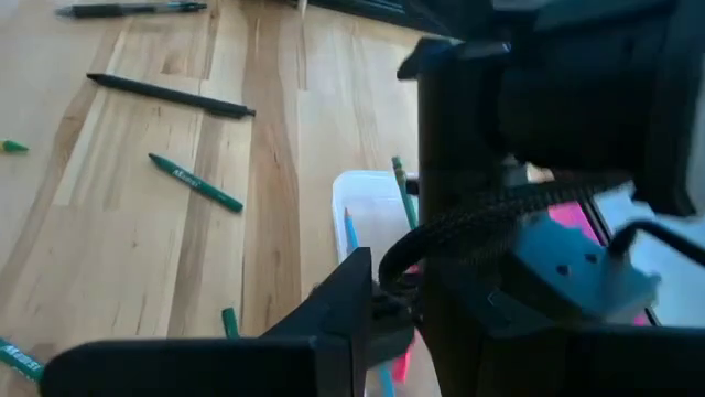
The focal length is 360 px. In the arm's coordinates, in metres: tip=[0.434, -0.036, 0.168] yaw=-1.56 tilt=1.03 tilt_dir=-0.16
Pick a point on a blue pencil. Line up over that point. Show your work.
Blue pencil: pixel (386, 374)
Spot straight below the gripper: (307, 376)
Error right in the image ≈ 0.055 m
Error up in the image ≈ 0.004 m
Image right, in the arm's axes = (cos(yaw), sin(yaw)) = (cos(-1.56), sin(-1.56)) = (0.011, -1.000)
Image up, in the arm's axes = (-sin(yaw), cos(yaw)) = (1.000, 0.011)
Move = error right * image right + error up * image up = 0.055 * (0.011, -1.000) + 0.004 * (1.000, 0.011) = (0.005, -0.055) m
New position = tip + move = (0.434, -0.036) + (0.005, -0.055) = (0.439, -0.091) m
Length of the move = sqrt(0.005^2 + (-0.055)^2) = 0.055 m
Lined up already (within 0.02 m)? 0.055 >= 0.02, so no
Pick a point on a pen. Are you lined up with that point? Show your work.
Pen: pixel (199, 185)
Spot straight below the gripper: (307, 376)
Error right in the image ≈ -0.102 m
Error up in the image ≈ 0.131 m
Image right, in the arm's axes = (cos(yaw), sin(yaw)) = (cos(-1.56), sin(-1.56)) = (0.011, -1.000)
Image up, in the arm's axes = (-sin(yaw), cos(yaw)) = (1.000, 0.011)
Move = error right * image right + error up * image up = -0.102 * (0.011, -1.000) + 0.131 * (1.000, 0.011) = (0.130, 0.103) m
New position = tip + move = (0.434, -0.036) + (0.130, 0.103) = (0.564, 0.067) m
Length of the move = sqrt(0.130^2 + 0.103^2) = 0.166 m
Lined up (within 0.02 m)? 0.166 >= 0.02, so no
